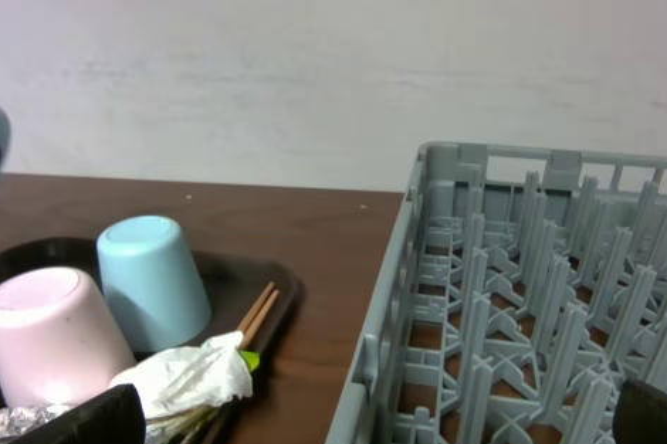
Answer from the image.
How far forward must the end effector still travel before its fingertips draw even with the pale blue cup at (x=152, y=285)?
21 centimeters.
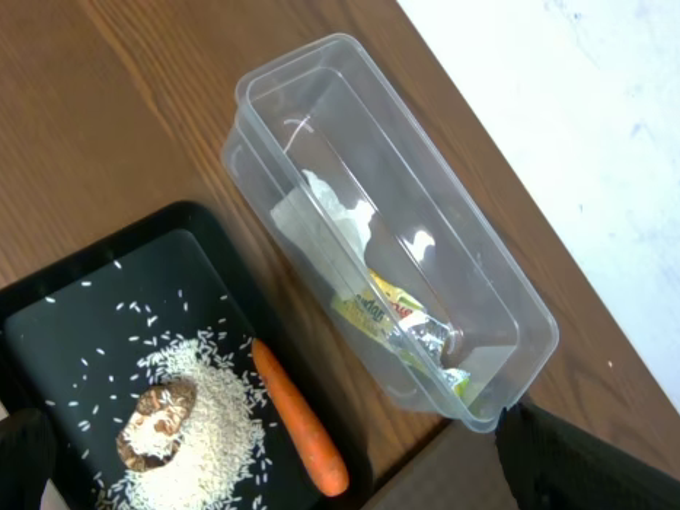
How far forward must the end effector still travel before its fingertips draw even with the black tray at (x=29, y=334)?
21 centimeters.
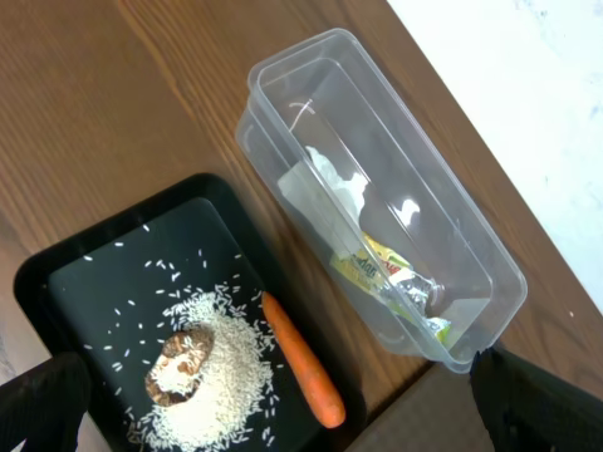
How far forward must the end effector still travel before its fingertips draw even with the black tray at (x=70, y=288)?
21 centimeters.
